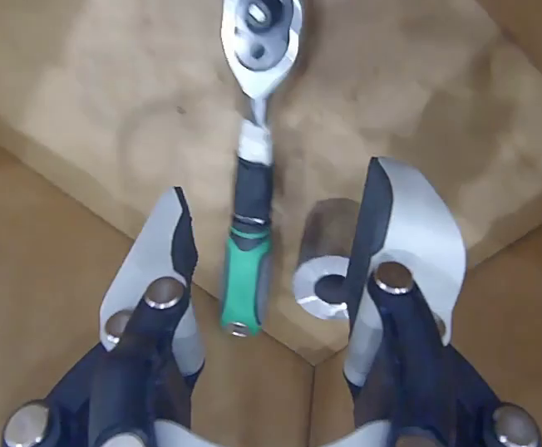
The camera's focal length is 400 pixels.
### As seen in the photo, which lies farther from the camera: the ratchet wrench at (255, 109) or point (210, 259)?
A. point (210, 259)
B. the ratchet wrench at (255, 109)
A.

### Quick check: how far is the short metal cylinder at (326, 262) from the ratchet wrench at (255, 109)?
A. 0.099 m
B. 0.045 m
A.

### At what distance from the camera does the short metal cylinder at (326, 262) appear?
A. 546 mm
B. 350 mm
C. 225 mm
C.

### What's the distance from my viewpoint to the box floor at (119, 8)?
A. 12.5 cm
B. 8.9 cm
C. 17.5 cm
C.

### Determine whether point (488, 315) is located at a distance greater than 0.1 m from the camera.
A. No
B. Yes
B.

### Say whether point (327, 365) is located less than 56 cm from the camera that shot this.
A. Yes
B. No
A.

